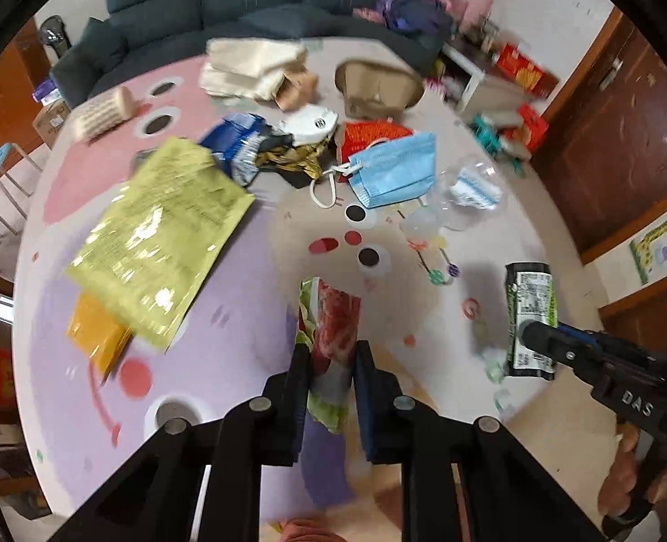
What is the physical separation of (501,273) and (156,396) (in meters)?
0.335

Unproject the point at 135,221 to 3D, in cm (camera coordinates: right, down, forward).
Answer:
(-15.2, -4.0, 17.3)

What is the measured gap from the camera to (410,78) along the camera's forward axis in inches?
9.29

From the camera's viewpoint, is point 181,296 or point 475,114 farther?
point 475,114

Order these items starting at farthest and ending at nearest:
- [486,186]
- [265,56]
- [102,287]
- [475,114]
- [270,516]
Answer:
1. [475,114]
2. [265,56]
3. [486,186]
4. [102,287]
5. [270,516]

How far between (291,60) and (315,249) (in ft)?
0.705

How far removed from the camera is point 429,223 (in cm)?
25.8

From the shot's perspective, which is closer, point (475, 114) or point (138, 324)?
point (138, 324)

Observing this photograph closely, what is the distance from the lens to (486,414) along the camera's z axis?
0.635ft

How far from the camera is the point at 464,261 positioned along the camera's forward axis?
0.248 metres

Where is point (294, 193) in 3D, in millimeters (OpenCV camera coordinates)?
(-36, -72, 250)

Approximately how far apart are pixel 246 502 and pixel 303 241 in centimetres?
20.6

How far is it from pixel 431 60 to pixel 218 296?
1.714 meters

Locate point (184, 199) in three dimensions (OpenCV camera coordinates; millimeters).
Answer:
(-112, -55, 184)

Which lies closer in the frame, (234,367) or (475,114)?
(234,367)

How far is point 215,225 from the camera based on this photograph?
0.201 m

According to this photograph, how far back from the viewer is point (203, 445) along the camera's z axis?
0.061 m

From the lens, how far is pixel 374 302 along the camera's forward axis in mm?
220

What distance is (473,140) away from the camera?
0.334m

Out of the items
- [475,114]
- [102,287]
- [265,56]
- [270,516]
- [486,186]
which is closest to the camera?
[270,516]

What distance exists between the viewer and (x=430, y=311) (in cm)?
22.3

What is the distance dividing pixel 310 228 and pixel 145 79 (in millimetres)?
454

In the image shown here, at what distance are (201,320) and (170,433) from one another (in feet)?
0.485
